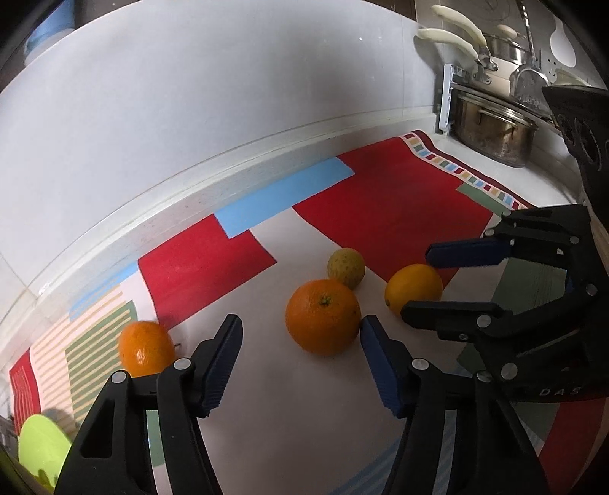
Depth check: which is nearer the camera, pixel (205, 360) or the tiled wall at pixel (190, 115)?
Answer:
Pixel (205, 360)
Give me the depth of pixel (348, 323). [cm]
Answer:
Approx. 11 cm
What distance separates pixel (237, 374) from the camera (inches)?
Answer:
Approx. 5 in
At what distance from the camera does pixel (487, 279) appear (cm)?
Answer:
Approx. 15 cm
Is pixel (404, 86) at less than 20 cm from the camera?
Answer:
No
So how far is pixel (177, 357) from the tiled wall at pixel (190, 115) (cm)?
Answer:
Approx. 20 cm
